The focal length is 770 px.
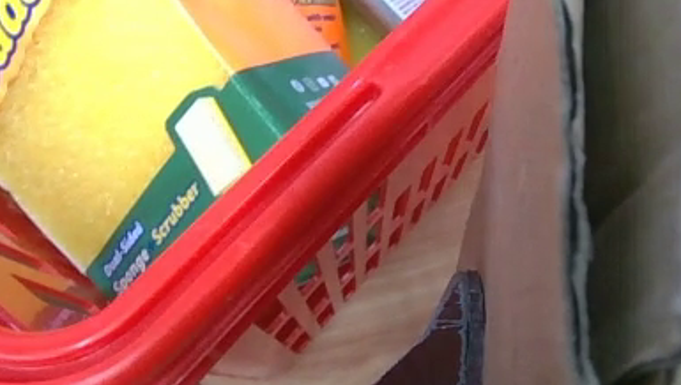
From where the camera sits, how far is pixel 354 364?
1.152 ft

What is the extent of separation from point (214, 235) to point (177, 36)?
0.077 metres

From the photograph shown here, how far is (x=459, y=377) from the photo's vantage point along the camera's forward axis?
0.306ft

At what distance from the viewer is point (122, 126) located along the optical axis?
7.98 inches

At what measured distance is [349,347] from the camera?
354mm

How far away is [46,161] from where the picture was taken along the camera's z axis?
0.708 ft

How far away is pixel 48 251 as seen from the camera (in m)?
0.234

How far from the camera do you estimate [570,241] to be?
0.061 meters

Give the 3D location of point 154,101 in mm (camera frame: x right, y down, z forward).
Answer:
(-43, -22, 198)

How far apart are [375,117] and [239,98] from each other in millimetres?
61

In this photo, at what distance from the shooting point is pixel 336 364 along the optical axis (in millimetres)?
352

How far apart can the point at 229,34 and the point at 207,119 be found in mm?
26

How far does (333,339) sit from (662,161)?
0.310 meters

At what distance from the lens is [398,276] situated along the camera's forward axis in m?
0.364

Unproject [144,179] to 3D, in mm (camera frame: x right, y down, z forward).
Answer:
(-47, -3, 204)

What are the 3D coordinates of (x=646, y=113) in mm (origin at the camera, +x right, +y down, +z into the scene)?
(24, -6, 58)
